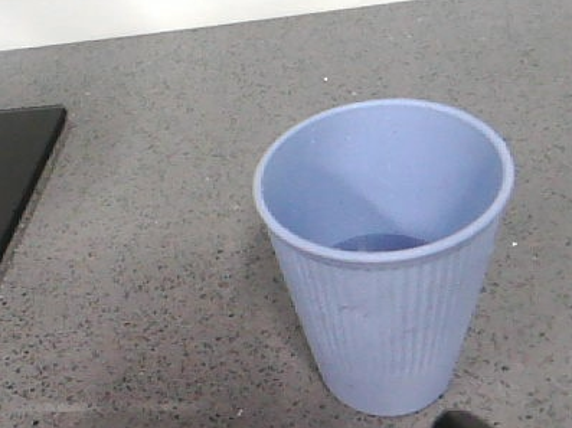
estimated width of the light blue ribbed cup: 75 millimeters
approx. length of the light blue ribbed cup: 111 millimeters
